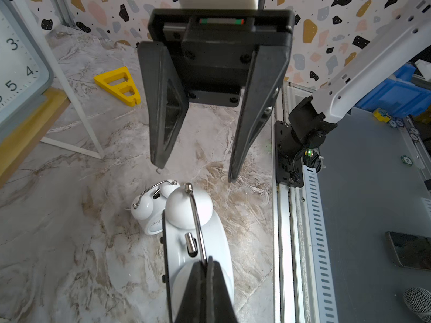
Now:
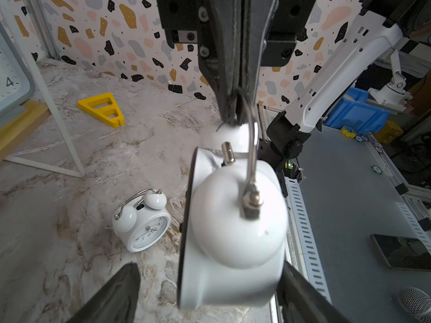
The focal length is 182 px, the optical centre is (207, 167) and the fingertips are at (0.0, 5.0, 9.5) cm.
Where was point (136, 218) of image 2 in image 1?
[152, 207]
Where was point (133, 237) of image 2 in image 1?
[150, 223]
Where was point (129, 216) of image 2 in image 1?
[146, 206]
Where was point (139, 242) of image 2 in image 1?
[155, 225]
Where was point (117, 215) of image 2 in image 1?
[135, 204]
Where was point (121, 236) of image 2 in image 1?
[139, 222]
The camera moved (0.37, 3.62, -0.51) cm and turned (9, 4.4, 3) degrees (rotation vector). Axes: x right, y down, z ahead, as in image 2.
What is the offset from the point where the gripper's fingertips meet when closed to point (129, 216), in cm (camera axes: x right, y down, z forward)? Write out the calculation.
Match in image 1: (146, 206)
Lens distortion: small
With the camera's turn undone = (146, 206) rotated by (-9, -4.4, -3) degrees = (130, 243)
Shift in y = 243 - 216 = 27 px
Pixels from centre = 243 - 167 = 76 px
Depth = (focal length × move down - pixels from centre × move ahead) / shift = (182 × 3.62 - 76 × (-0.51)) / 27 = (658.84 - (-38.76)) / 27 = 697.6 / 27 = 25.8 cm
Right of the camera ≈ -11.1 cm
Down from the camera ≈ 6.5 cm
From the fingertips = (right, down, depth) - fingertips = (-11.1, 6.5, 25.8) - (0.0, 5.0, 9.5) = (-11.1, 1.5, 16.3) cm
Between the fingers? no
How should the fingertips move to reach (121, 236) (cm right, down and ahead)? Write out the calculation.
Match in image 1: (139, 222)
Lens distortion: small
With the camera's turn undone = (139, 222) rotated by (-9, -4.4, -3) degrees = (121, 262)
Shift in y = 262 - 236 = 26 px
Pixels from centre = 262 - 167 = 95 px
Depth = (focal length × move down - pixels from centre × move ahead) / shift = (182 × 3.62 - 95 × (-0.51)) / 26 = (658.84 - (-48.45)) / 26 = 707.29 / 26 = 27.2 cm
Right of the camera ≈ -12.8 cm
Down from the camera ≈ 9.7 cm
From the fingertips = (right, down, depth) - fingertips = (-12.8, 9.7, 27.2) - (0.0, 5.0, 9.5) = (-12.8, 4.7, 17.7) cm
Between the fingers? no
